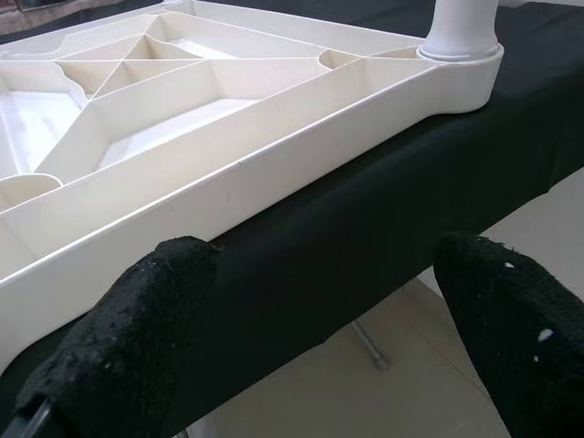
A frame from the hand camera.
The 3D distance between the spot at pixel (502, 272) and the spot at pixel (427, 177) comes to 17.2 centimetres.
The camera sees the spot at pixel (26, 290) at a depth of 14.2 centimetres.
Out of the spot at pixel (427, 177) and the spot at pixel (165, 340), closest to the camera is the spot at pixel (165, 340).
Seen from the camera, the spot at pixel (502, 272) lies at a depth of 7.5 centimetres.
